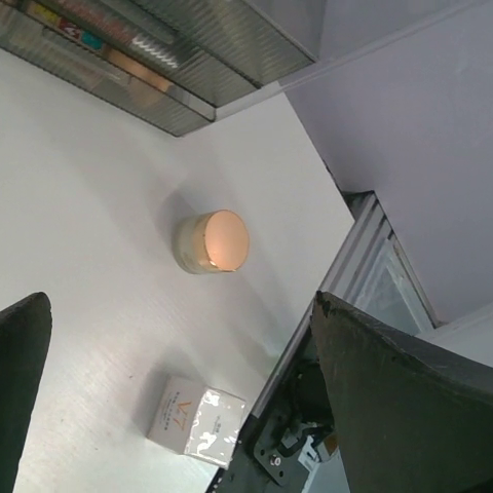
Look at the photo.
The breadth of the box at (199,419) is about seven centimetres.
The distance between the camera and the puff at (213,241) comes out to thirty-eight centimetres.
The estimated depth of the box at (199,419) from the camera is thirty-five centimetres.
